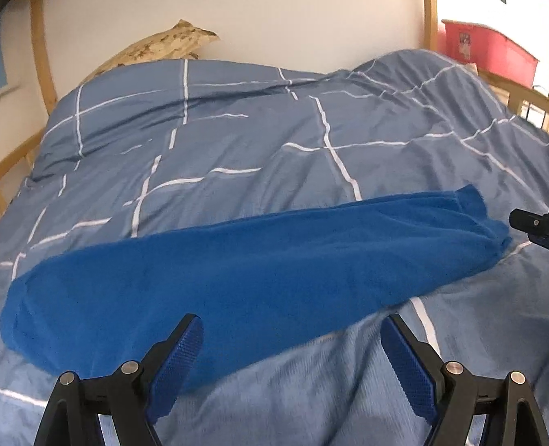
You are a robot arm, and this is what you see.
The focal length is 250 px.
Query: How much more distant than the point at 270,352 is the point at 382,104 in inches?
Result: about 14.6 inches
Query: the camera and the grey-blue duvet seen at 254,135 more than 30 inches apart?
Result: nope
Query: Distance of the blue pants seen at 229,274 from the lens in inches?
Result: about 8.4 inches
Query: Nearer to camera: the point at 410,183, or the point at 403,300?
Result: the point at 403,300
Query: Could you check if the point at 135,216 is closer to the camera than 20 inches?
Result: yep
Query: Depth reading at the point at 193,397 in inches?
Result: about 5.8 inches
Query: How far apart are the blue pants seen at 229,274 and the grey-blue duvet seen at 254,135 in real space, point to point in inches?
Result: about 11.1 inches
